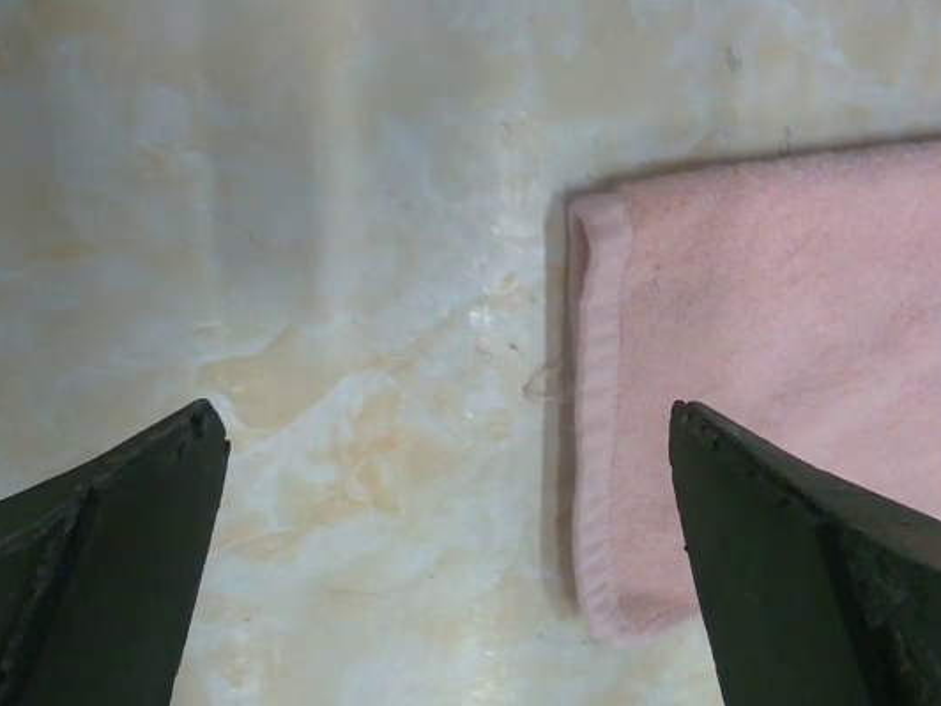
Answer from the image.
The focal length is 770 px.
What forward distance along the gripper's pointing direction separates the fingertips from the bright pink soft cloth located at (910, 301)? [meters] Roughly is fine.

roughly 0.12m

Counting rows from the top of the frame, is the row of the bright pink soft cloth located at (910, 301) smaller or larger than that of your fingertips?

smaller

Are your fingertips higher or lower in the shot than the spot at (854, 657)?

higher

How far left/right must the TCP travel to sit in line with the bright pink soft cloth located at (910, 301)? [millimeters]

184mm to the right

